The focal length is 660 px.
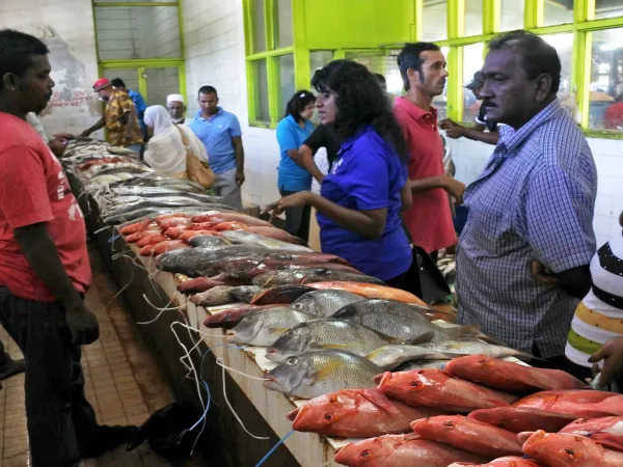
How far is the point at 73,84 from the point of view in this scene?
1287 cm

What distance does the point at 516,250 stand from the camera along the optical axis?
225 centimetres

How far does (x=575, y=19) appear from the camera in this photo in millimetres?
5436

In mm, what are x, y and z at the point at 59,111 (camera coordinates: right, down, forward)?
(-4968, -2406, 12908)

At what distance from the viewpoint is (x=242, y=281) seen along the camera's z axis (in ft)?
8.51

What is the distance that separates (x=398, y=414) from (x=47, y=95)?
1910mm

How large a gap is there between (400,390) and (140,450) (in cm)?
265

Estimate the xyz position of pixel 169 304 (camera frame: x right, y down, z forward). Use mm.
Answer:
(-642, 322, 2974)

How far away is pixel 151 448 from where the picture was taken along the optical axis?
3.62m

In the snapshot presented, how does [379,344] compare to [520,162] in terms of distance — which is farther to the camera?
[520,162]

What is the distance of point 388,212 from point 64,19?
11.7m

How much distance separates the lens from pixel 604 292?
1.85 m

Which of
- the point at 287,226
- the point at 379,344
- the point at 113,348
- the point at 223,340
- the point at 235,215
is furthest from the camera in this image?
the point at 287,226

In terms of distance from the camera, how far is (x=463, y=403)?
1375 millimetres

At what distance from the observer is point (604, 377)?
5.92ft

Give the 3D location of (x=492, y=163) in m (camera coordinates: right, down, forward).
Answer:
(0.65, -0.25, 2.37)

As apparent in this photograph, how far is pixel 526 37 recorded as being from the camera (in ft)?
7.21

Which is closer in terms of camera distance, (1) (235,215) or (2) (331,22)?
(1) (235,215)

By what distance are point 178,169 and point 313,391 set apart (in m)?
5.59

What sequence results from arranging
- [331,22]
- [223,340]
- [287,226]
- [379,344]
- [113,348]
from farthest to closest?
[331,22] → [287,226] → [113,348] → [223,340] → [379,344]

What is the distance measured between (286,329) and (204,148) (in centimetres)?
547

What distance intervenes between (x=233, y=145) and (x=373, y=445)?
22.8ft

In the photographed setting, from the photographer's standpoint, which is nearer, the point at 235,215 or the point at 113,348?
the point at 235,215
